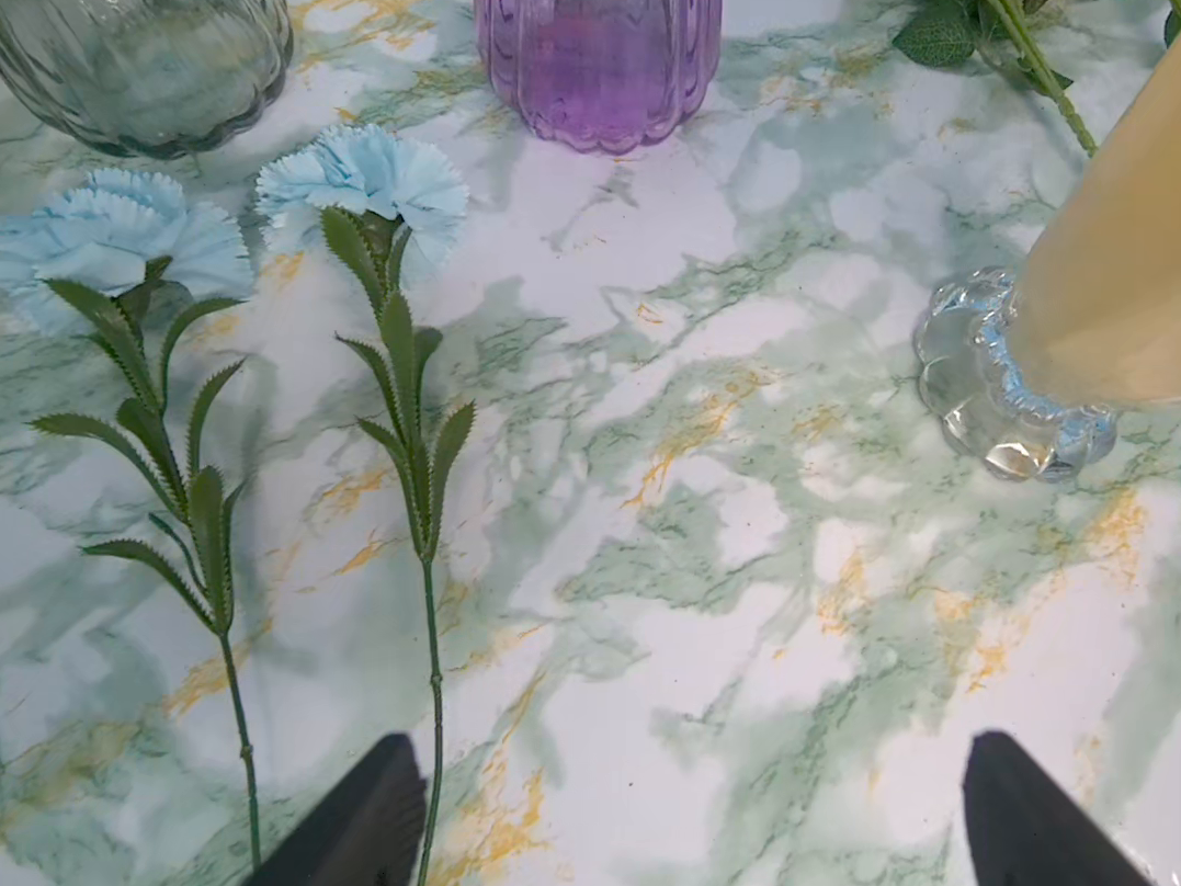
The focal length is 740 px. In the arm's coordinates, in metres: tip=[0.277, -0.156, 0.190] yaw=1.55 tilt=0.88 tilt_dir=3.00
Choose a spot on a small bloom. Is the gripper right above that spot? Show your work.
Small bloom: pixel (128, 219)
Where the gripper would land: (604, 722)
Error right in the picture ≈ -0.166 m
Error up in the picture ≈ 0.144 m
Picture right, in the arm's axes = (cos(yaw), sin(yaw)) = (cos(1.55), sin(1.55)) = (0.021, 1.000)
Picture up, in the arm's axes = (-sin(yaw), cos(yaw)) = (-1.000, 0.021)
Move = error right × picture right + error up × picture up = -0.166 × (0.021, 1.000) + 0.144 × (-1.000, 0.021) = (-0.147, -0.163) m
New position = tip + move = (0.277, -0.156) + (-0.147, -0.163) = (0.130, -0.319) m
Distance to move = √((-0.147)² + (-0.163)²) = 0.219 m
Lined up (within 0.02 m)? 0.219 ≥ 0.02, so no
